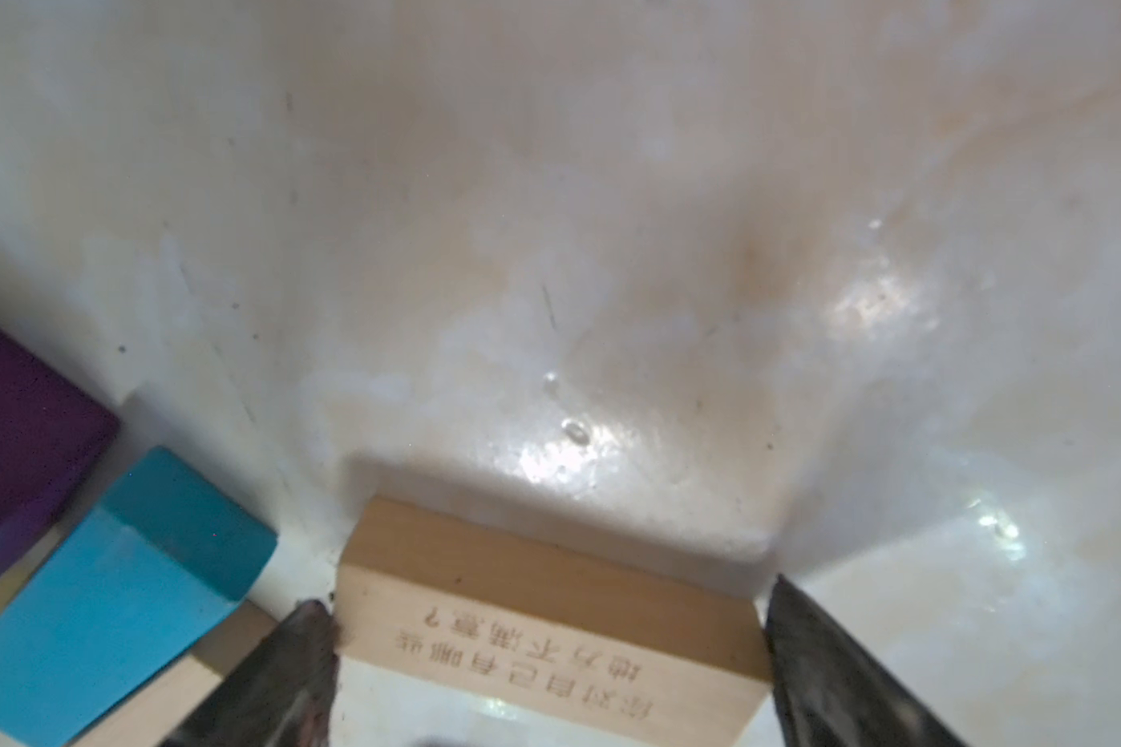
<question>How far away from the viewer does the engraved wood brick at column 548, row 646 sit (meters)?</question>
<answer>0.090 meters.</answer>
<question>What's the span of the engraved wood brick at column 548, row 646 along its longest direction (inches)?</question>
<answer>2.9 inches.</answer>
